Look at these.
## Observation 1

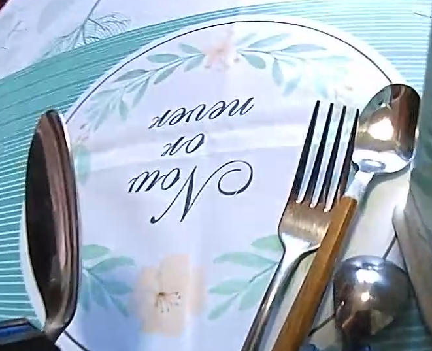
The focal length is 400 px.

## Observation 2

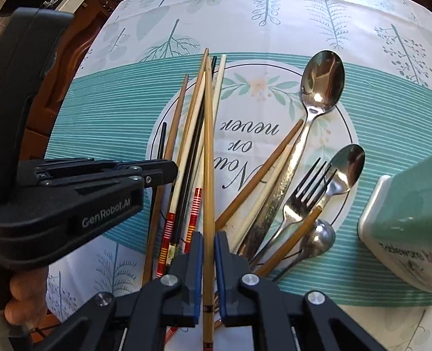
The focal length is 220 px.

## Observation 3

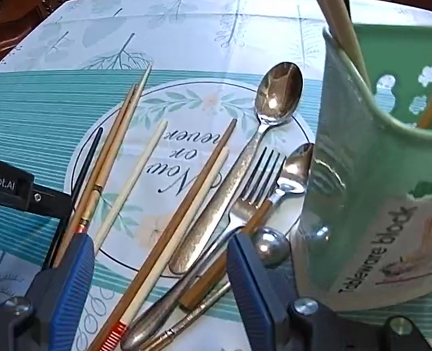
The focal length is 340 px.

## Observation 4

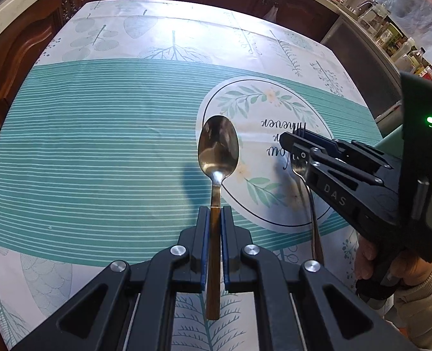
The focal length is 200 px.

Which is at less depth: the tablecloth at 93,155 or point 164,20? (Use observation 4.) The tablecloth at 93,155
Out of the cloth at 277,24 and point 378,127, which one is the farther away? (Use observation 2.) The cloth at 277,24
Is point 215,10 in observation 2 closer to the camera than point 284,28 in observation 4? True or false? True
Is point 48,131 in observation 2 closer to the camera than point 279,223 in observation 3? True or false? False
